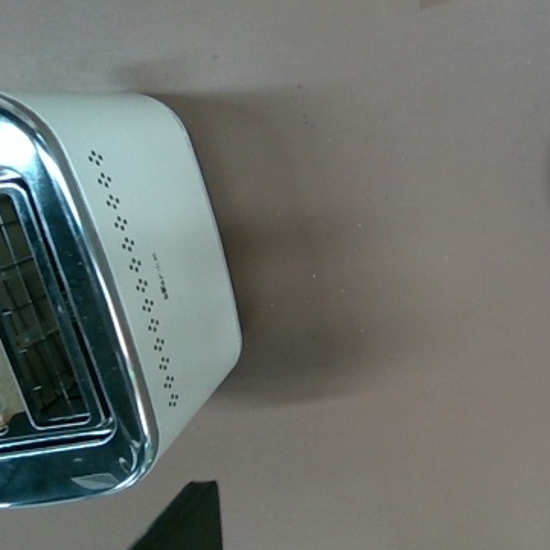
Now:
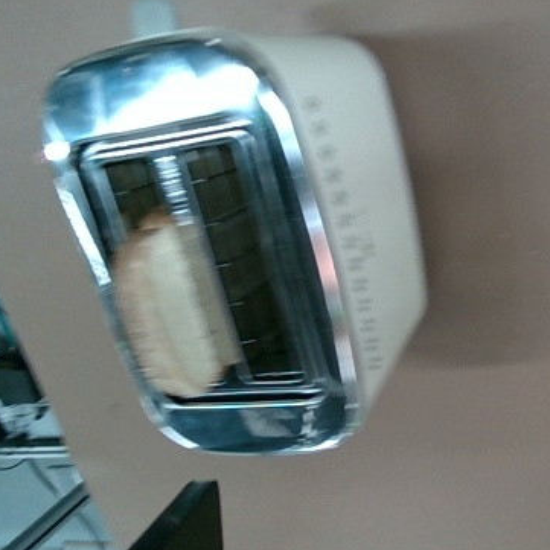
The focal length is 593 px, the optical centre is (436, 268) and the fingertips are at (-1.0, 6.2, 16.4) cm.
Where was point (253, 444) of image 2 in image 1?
[43, 492]
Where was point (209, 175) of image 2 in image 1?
out of view
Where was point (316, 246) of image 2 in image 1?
[96, 290]
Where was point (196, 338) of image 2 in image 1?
out of view
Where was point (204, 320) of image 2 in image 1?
out of view
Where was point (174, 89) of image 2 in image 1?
out of view
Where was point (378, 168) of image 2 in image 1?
[175, 216]
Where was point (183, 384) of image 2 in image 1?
out of view
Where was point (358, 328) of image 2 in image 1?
[149, 367]
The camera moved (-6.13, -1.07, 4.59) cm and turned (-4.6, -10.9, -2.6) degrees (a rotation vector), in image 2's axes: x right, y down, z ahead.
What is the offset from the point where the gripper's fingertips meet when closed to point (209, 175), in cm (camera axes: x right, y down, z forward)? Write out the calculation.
In image 1: out of view, so can't triangulate
Estimated depth ≈ 32.5 cm
Right of the camera = (x - centre x) * depth / focal length = (209 - 436) * 32.5 / 593 = -12.4 cm
Down from the camera = (y - centre y) * depth / focal length = (175 - 268) * 32.5 / 593 = -5.1 cm
From the fingertips = (right, down, depth) - fingertips = (-12.4, -5.1, 32.5) - (-1.0, 6.2, 16.4) = (-11.4, -11.3, 16.1) cm
Would closing now pinch that exact spot? no
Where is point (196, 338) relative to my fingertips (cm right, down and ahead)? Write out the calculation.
In image 1: out of view, so can't triangulate
Estimated depth ≈ 32.9 cm
Right of the camera = (x - centre x) * depth / focal length = (196 - 436) * 32.9 / 593 = -13.3 cm
Down from the camera = (y - centre y) * depth / focal length = (338 - 268) * 32.9 / 593 = 3.9 cm
From the fingertips = (right, down, depth) - fingertips = (-13.3, 3.9, 32.9) - (-1.0, 6.2, 16.4) = (-12.3, -2.3, 16.5) cm
Would closing now pinch that exact spot? no
